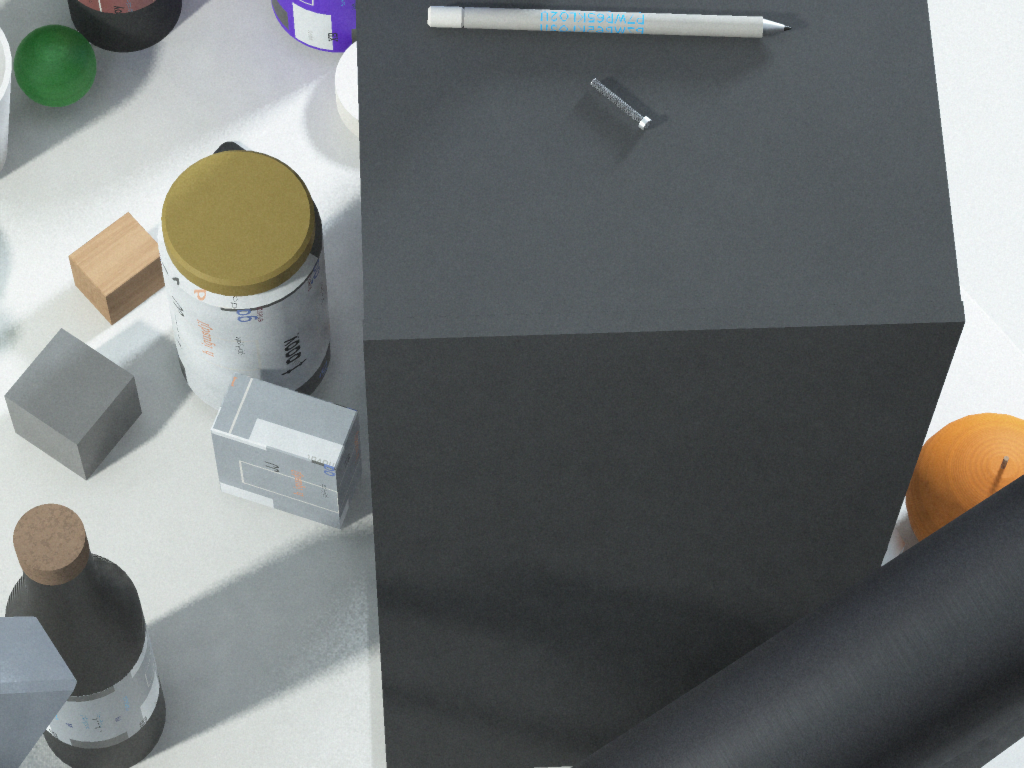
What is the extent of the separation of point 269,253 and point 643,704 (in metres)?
0.269

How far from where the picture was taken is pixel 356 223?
164.0 cm

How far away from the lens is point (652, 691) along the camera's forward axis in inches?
56.09

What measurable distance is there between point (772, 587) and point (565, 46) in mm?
289

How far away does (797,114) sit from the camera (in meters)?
1.116

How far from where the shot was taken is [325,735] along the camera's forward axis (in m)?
1.525

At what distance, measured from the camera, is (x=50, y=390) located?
1.548 metres

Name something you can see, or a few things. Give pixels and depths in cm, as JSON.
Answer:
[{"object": "block", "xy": [118, 268], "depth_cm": 158.8}]

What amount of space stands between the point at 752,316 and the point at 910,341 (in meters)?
0.058

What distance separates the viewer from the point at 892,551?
155.1cm

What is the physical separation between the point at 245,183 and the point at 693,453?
37.5 cm

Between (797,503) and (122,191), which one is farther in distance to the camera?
(122,191)

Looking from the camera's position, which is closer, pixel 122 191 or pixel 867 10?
pixel 867 10

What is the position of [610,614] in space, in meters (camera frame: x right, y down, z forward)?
(0.041, 0.097, 1.331)

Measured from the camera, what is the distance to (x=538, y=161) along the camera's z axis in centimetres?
110.6

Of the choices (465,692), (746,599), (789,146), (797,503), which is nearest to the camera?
(789,146)

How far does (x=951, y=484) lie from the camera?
4.954ft

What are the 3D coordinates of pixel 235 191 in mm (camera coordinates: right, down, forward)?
(-129, -90, 1476)
